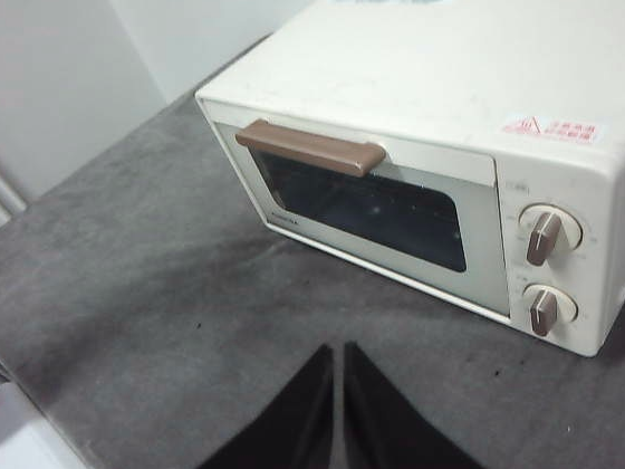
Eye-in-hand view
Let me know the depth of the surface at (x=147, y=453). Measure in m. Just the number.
0.448

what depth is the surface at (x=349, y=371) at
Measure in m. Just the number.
0.105

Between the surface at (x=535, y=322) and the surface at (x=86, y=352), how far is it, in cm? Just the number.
46.2

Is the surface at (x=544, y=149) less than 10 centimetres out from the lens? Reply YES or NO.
NO

